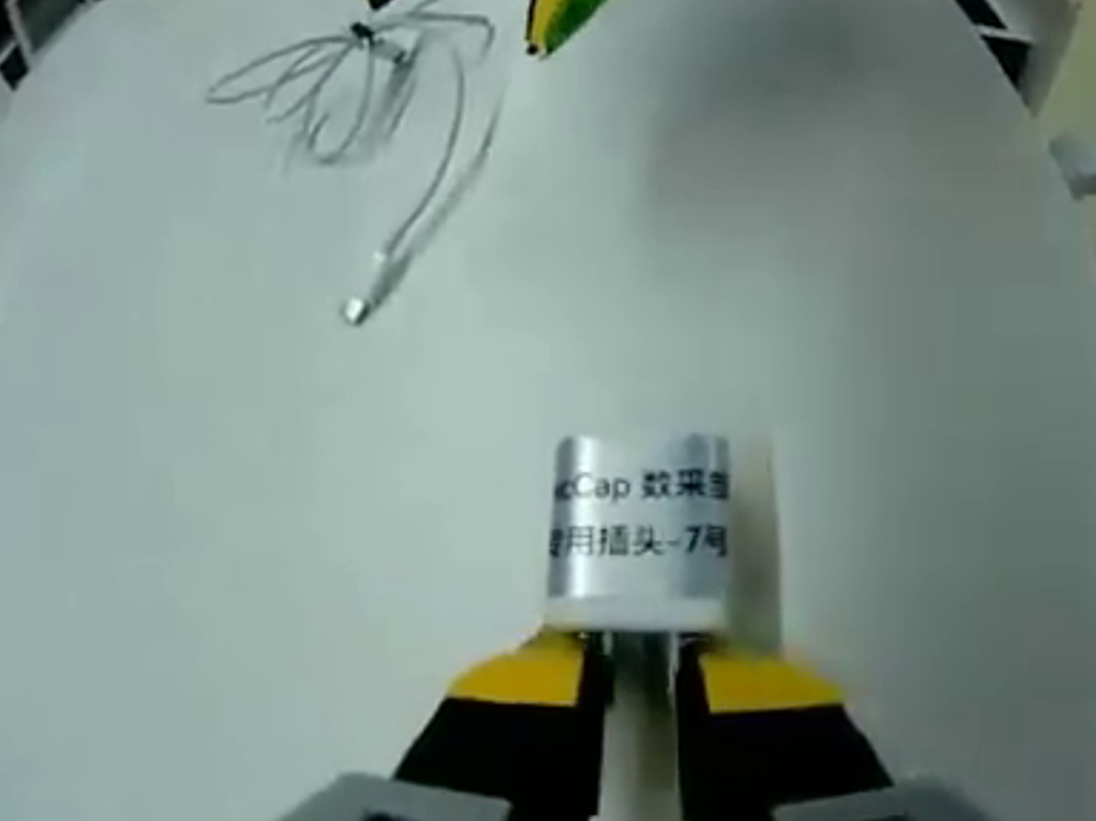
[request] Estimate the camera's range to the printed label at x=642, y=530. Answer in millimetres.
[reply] 111
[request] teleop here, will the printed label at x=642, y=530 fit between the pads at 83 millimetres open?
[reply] Yes.
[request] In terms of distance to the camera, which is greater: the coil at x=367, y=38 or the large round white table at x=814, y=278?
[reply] coil
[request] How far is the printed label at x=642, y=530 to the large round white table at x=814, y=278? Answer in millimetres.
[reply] 97
